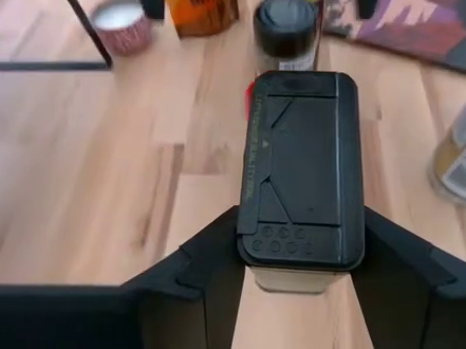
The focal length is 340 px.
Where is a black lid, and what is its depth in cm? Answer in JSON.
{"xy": [285, 15], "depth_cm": 23.0}
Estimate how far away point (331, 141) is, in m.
0.090
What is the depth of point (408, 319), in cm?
6.7
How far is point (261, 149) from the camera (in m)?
0.090
